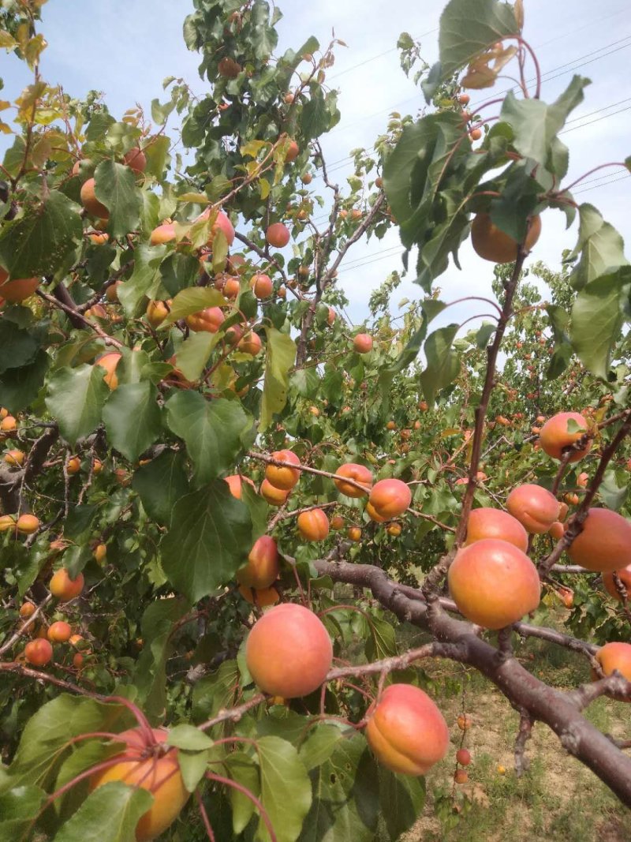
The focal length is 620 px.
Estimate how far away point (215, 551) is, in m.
0.372
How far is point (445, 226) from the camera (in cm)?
30.6
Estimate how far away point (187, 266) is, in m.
0.413
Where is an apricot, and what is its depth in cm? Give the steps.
Pixel: (494, 583)
Endpoints: (454, 558), (534, 608)
Size in the image = √((534 - 454)² + (608 - 558)²) = 94 px
True size ≈ 4.9 cm
Distance = focal length · true size / size in the image = 620 · 4.9 / 94 = 32.3 cm
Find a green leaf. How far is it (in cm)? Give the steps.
Pixel: (206, 540)
Endpoints: (185, 595), (226, 483)
Size in the image = √((226 - 185)² + (595 - 483)²) = 119 px
True size ≈ 7.2 cm
Distance = focal length · true size / size in the image = 620 · 7.2 / 119 = 37.5 cm
